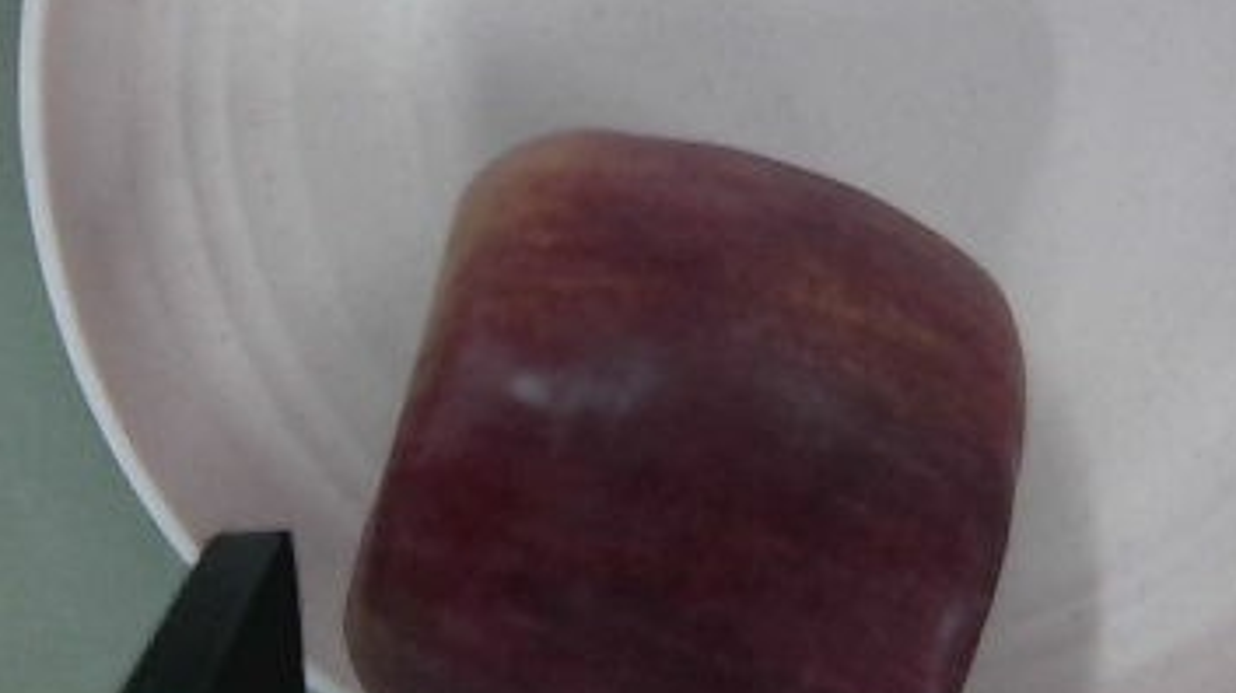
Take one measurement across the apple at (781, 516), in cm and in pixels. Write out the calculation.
Real span ≈ 5.9 cm
Opposite edges: (403, 409), (996, 577)
Span in the image = √((996 − 403)² + (577 − 409)²) = 616 px
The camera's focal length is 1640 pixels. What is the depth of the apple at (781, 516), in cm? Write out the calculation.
Distance from the camera = focal length × real span / span in the image = 1640 × 5.9 / 616 = 15.7 cm
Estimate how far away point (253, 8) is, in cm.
20.7
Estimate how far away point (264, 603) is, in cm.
13.2
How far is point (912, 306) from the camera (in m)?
0.164
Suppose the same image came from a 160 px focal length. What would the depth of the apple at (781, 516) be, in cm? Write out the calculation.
Distance from the camera = focal length × real span / span in the image = 160 × 5.9 / 616 = 1.5 cm
